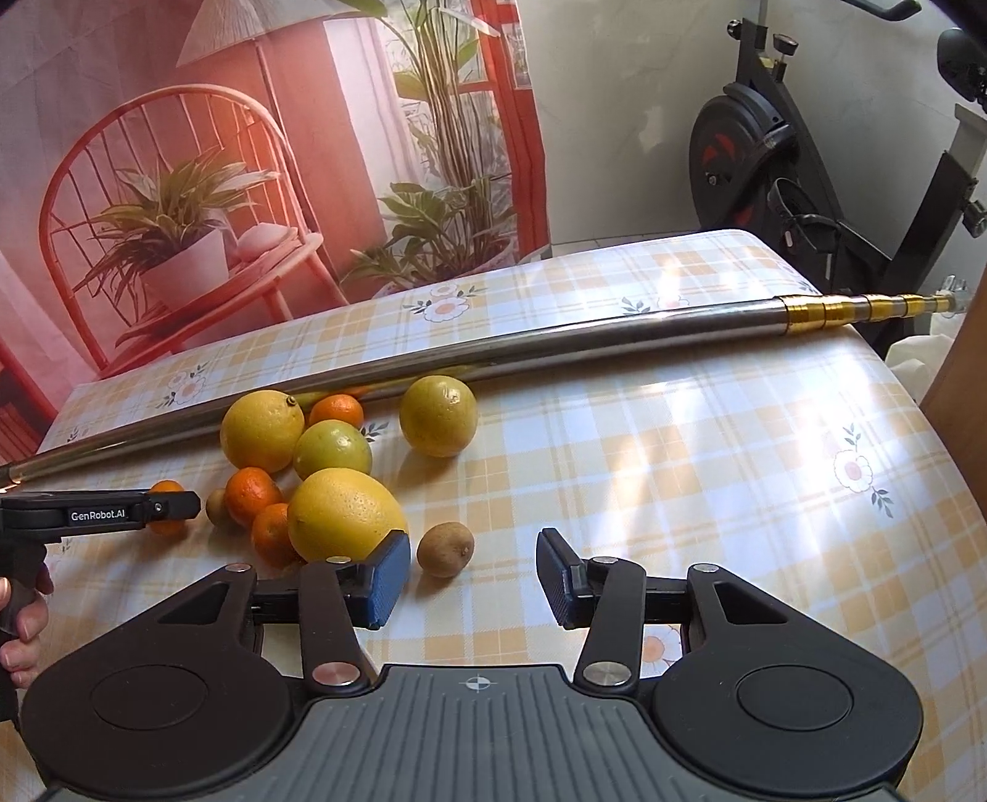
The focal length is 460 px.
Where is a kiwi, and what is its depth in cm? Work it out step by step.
Location: (446, 549)
Endpoints: (427, 531), (464, 567)
Apparent size = sqrt((464 - 427)^2 + (567 - 531)^2) = 52 px
True size: about 2.5 cm
Distance = focal length * true size / apparent size = 460 * 2.5 / 52 = 22.1 cm
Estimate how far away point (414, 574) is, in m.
0.23
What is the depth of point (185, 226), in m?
0.52
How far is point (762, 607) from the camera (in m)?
0.07
